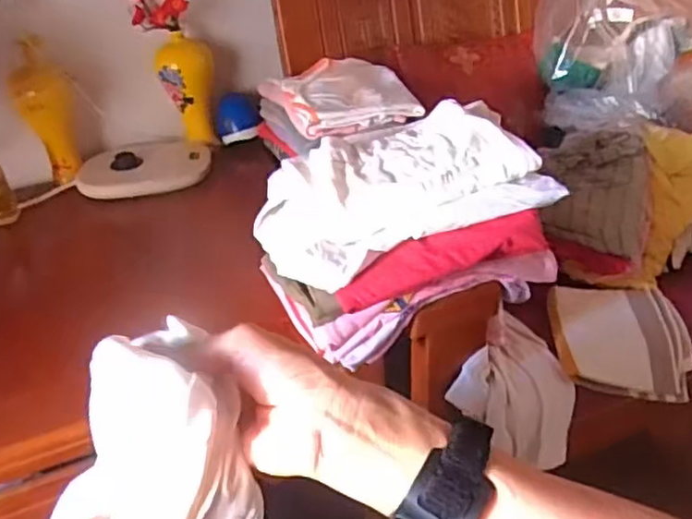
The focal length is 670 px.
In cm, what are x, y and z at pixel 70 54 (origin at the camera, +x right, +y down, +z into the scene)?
(-47.6, -35.5, 115.8)

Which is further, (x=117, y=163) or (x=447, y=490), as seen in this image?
(x=117, y=163)

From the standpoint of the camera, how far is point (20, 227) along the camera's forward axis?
43.76 inches

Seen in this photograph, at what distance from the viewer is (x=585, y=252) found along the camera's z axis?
3.429 ft

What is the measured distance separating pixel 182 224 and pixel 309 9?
0.444m

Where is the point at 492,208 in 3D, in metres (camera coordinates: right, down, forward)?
(0.159, -0.055, 0.720)

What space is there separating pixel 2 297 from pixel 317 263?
2.125 feet

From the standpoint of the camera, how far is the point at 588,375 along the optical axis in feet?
2.949

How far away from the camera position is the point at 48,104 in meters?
1.114

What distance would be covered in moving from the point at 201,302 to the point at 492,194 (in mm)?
683

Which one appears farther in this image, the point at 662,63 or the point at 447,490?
the point at 662,63

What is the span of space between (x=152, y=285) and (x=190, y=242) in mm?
103

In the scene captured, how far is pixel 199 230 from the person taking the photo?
48.53 inches

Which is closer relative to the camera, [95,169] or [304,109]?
[304,109]

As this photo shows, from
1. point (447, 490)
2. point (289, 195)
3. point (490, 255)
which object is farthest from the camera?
point (289, 195)

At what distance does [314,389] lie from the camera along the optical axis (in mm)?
353

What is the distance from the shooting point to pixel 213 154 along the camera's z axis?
122.1 centimetres

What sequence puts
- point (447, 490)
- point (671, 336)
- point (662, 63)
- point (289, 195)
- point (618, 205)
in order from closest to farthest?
point (447, 490) < point (289, 195) < point (671, 336) < point (618, 205) < point (662, 63)

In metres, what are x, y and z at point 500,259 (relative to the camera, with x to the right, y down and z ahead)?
(0.163, 0.000, 0.702)

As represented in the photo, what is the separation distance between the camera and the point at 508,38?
1271 mm

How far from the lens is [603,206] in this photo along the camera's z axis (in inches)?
40.89

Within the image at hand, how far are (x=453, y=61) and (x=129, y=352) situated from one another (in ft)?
3.241

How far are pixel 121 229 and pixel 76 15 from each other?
36.9cm
